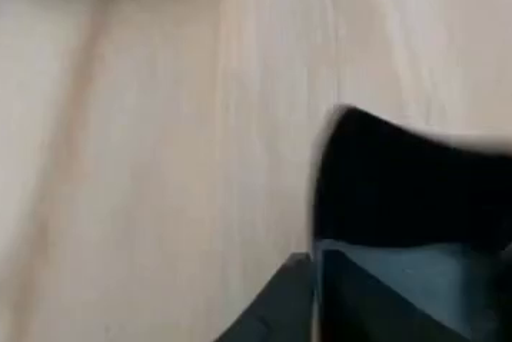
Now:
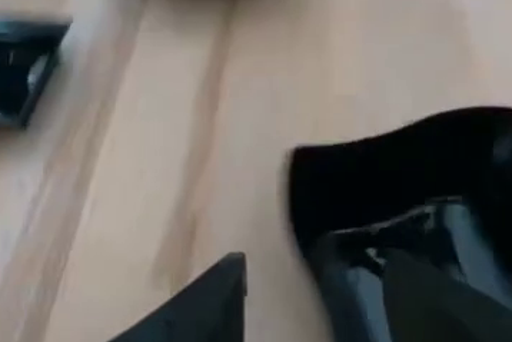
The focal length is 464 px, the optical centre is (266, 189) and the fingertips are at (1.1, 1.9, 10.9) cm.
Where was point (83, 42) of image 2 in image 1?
out of view
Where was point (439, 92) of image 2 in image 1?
[343, 77]
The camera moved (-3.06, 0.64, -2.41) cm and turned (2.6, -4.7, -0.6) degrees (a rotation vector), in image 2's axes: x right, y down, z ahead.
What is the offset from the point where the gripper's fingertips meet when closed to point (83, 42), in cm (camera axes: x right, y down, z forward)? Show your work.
In image 1: out of view, so can't triangulate
Estimated depth: about 22.9 cm
Right of the camera = (x - centre x) * depth / focal length = (83 - 266) * 22.9 / 464 = -9.0 cm
Down from the camera = (y - centre y) * depth / focal length = (42 - 189) * 22.9 / 464 = -7.3 cm
Offset = (right, down, depth) - fingertips = (-9.0, -7.3, 22.9) - (1.1, 1.9, 10.9) = (-10.1, -9.2, 12.0) cm
Would closing now pinch that exact spot? no
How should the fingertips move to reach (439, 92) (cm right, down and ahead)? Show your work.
In image 1: (343, 77)
Lens distortion: small
Corrected for the turn = (343, 77) rotated by (-2.6, 4.7, 0.6) degrees = (383, 98)
Disparity in x = 383 - 439 = -56 px
Pixels from centre = 383 - 266 = 117 px
Depth = (focal length * move right - pixels from centre * move ahead) / disparity = (464 * (-3.06) - 117 * (-2.41)) / (-56) = (-1419.84 - (-281.97)) / (-56) = -1137.87 / (-56) = 20.3 cm
Right of the camera = (x - centre x) * depth / focal length = (439 - 266) * 20.3 / 464 = 7.6 cm
Down from the camera = (y - centre y) * depth / focal length = (92 - 189) * 20.3 / 464 = -4.2 cm
Offset = (right, down, depth) - fingertips = (7.6, -4.2, 20.3) - (1.1, 1.9, 10.9) = (6.5, -6.1, 9.4) cm
Would closing now pinch that exact spot? no
